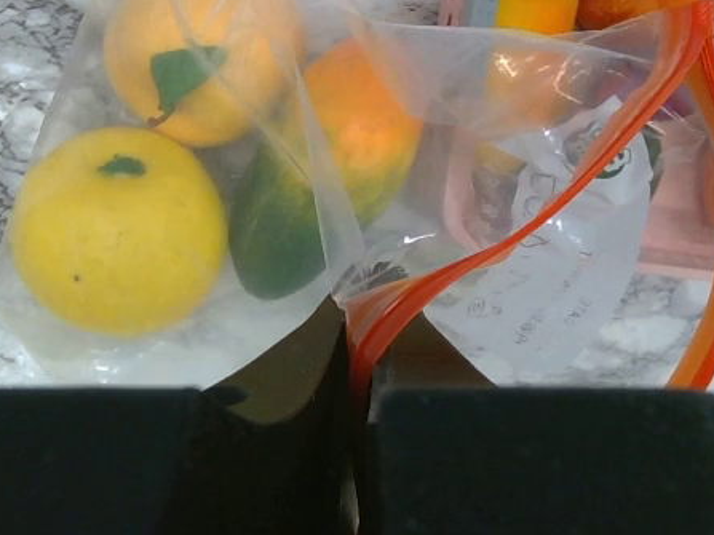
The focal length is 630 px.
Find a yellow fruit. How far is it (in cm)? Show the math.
Pixel: (119, 222)
Opposite edges: (87, 327), (152, 132)
Size in pixels = √((152 - 87)² + (327 - 132)²) = 206 px
Physical size ≈ 7.7 cm
Depth = focal length · physical size / size in pixels = 630 · 7.7 / 206 = 23.5 cm
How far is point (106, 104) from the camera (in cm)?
27.1
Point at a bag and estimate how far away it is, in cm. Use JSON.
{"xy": [261, 144], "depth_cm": 26.0}
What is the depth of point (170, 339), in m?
0.30
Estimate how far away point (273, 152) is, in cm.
26.0
